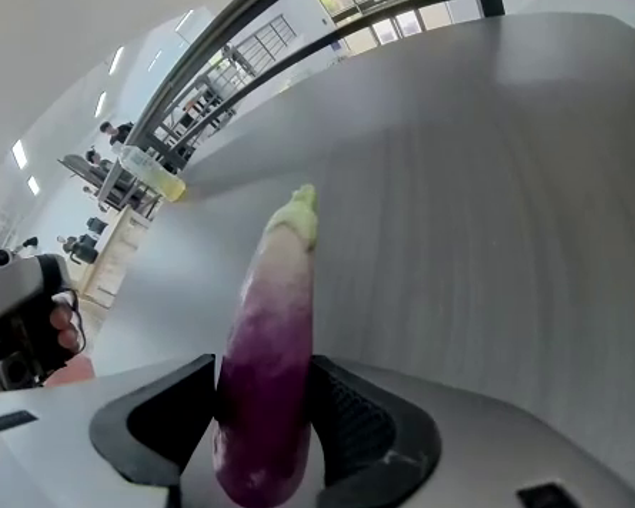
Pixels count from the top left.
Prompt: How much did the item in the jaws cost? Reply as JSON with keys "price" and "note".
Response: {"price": null, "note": "can't tell the price from a photo"}

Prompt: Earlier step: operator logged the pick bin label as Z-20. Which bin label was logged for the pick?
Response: Z-20

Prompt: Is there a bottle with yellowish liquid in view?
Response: Yes, near the table's edge.

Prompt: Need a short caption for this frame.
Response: Gripper holding a purple eggplant over a grey table

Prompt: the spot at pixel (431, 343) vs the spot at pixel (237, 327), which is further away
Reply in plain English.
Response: The spot at pixel (431, 343) sits farther back.

